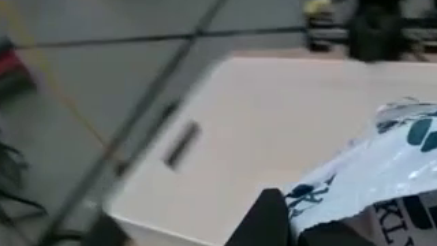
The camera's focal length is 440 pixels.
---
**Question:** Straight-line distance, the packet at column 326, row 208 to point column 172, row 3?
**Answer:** 12.4ft

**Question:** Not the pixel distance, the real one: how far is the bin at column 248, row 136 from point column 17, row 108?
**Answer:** 8.8ft

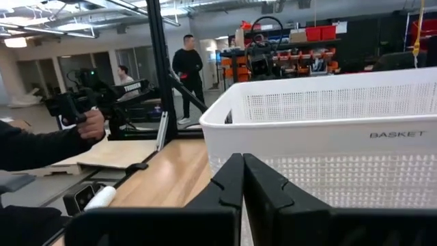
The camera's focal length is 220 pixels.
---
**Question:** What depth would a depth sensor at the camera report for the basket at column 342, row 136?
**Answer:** 0.5ft

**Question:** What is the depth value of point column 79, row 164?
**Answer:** 8.0ft

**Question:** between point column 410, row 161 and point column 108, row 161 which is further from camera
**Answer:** point column 108, row 161

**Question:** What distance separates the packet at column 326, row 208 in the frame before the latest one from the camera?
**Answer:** 0.3ft

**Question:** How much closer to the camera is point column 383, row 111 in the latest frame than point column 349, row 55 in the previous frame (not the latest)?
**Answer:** 0.8ft

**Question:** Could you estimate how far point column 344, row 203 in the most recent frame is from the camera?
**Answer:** 0.6ft

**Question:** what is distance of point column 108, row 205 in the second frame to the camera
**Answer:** 1.5ft

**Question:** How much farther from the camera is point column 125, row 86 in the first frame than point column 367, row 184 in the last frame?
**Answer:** 8.8ft

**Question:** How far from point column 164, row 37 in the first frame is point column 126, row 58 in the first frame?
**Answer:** 1.1ft

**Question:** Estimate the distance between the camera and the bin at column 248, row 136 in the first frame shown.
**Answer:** 2.2ft

